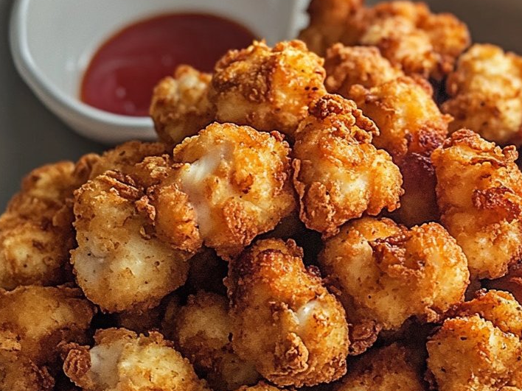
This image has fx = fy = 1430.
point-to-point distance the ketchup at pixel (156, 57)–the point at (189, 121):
10.1 cm
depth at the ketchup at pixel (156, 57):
47.5 cm
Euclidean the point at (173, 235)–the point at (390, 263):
5.3 cm
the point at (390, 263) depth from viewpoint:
34.9 cm
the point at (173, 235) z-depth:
35.0 cm
